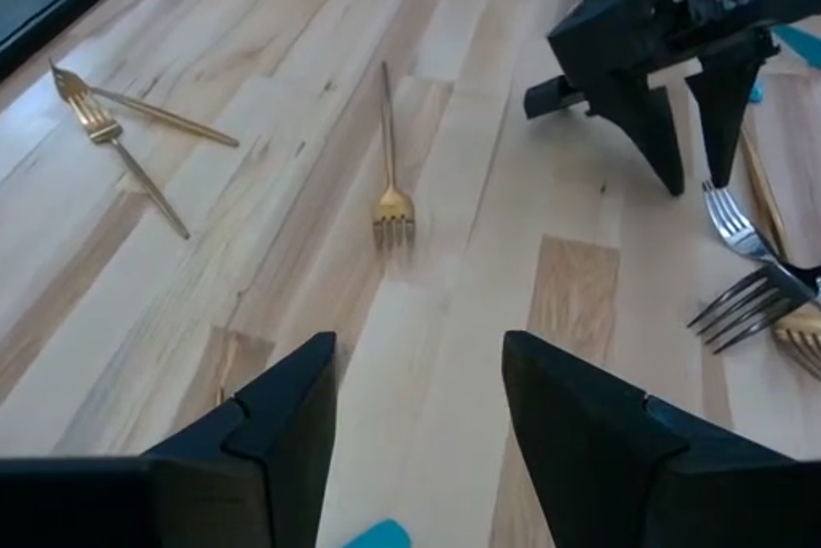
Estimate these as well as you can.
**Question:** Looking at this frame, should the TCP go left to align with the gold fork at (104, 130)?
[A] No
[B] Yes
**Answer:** [B]

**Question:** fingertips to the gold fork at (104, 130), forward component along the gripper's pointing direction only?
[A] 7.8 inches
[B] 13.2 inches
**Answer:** [B]

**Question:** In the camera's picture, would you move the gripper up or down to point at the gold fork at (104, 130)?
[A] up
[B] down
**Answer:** [A]

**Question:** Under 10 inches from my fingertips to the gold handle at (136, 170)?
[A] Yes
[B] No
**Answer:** [B]

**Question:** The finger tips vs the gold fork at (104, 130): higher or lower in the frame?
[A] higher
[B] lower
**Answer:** [B]

